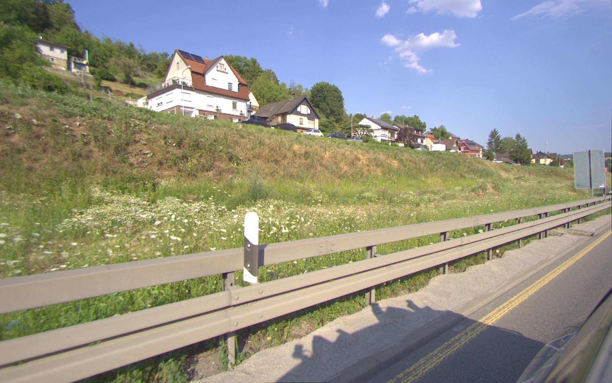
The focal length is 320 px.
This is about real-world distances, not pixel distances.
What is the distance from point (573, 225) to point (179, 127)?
2021 centimetres

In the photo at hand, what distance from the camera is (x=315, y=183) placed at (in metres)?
19.3

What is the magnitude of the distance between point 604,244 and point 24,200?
15.1 metres

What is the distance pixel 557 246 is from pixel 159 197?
11.9 metres

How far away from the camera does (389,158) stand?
40.2m

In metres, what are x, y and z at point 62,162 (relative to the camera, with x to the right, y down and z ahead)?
(-9.07, -0.91, 11.97)

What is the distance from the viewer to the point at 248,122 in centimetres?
2988

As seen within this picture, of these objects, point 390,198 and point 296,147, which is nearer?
point 390,198

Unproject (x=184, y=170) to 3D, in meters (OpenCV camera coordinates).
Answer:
(-5.70, -0.80, 15.34)

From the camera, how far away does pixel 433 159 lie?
46278 mm

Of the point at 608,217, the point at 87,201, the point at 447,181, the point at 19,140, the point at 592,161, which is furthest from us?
the point at 447,181

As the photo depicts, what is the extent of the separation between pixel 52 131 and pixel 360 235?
13347 mm

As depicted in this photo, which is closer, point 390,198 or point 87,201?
point 87,201

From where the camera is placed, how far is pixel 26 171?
11243 mm

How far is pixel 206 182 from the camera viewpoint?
48.9 feet

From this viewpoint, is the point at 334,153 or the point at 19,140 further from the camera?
the point at 334,153

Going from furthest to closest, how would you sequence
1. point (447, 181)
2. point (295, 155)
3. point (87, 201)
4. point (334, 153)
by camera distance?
1. point (447, 181)
2. point (334, 153)
3. point (295, 155)
4. point (87, 201)

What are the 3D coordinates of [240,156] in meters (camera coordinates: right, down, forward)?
(-3.76, -1.81, 19.35)

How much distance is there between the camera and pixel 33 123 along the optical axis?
12.5 meters

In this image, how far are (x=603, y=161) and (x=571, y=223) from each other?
330 inches

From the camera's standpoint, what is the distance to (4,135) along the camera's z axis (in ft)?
39.6

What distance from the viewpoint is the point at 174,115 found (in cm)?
2308

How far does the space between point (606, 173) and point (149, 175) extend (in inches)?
905
